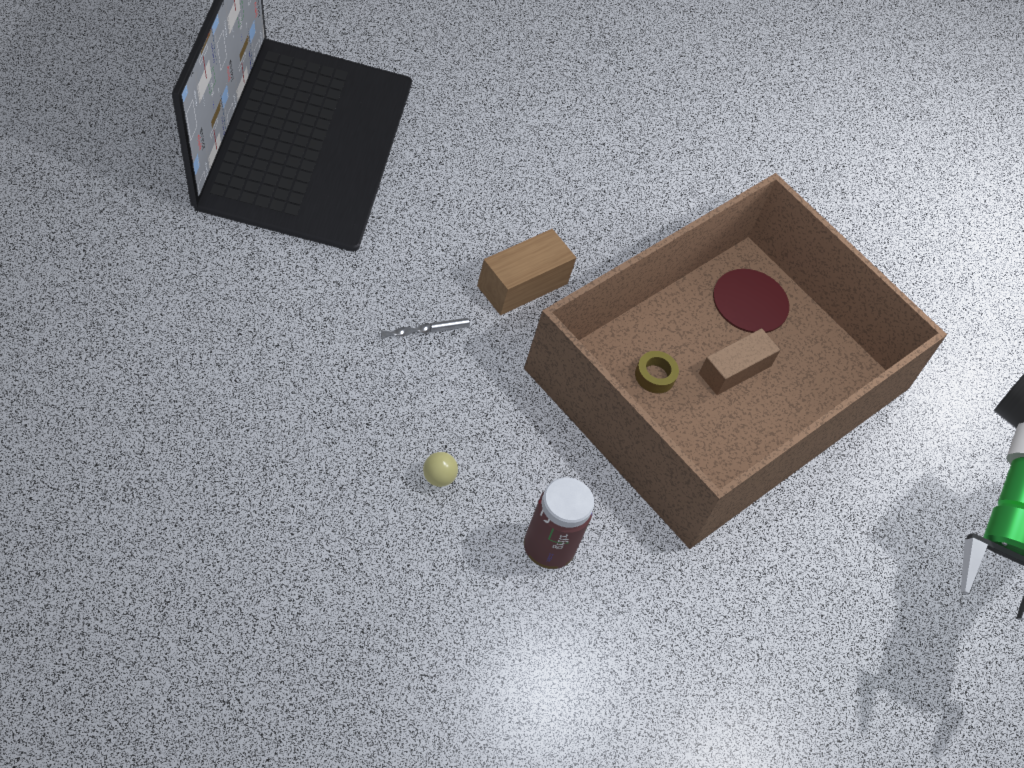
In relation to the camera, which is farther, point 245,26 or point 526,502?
point 245,26

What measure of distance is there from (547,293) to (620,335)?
107 millimetres

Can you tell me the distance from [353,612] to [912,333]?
0.770 meters

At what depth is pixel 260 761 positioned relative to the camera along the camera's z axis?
1545mm

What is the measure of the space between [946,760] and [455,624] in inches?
21.90

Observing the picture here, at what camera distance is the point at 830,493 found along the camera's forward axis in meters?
1.847

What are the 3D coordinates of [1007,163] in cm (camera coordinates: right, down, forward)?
(71.5, -31.8, 221.9)

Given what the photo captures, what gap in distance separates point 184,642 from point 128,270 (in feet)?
1.604

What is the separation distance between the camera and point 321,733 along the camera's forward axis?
1.572 metres

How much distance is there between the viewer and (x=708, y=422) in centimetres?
186.9

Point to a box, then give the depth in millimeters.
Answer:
(739,361), 1881 millimeters

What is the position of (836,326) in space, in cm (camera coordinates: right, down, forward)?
(42.0, -7.4, 198.9)

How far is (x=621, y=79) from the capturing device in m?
2.175

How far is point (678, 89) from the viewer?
2.184 m

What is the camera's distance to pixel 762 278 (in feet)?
6.584

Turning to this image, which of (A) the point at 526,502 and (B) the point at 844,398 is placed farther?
(B) the point at 844,398

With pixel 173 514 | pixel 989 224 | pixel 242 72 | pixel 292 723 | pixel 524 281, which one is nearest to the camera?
pixel 292 723

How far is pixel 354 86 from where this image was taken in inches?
81.12

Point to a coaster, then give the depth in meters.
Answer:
[751,300], 1.983 meters
